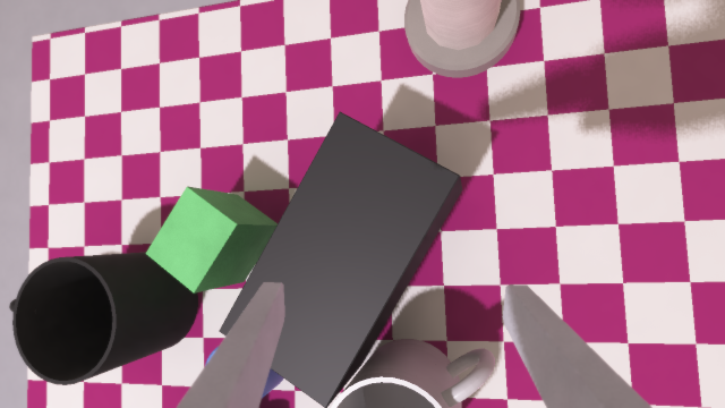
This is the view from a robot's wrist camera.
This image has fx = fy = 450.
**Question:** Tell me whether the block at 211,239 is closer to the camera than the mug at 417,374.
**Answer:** no

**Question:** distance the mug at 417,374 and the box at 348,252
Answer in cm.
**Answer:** 8.9

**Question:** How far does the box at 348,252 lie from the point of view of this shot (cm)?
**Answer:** 28.3

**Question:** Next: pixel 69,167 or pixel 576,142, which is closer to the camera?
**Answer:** pixel 576,142

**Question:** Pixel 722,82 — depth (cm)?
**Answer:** 32.6

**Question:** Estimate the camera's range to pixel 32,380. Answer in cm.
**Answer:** 45.0

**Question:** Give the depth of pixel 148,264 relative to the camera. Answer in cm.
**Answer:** 37.7

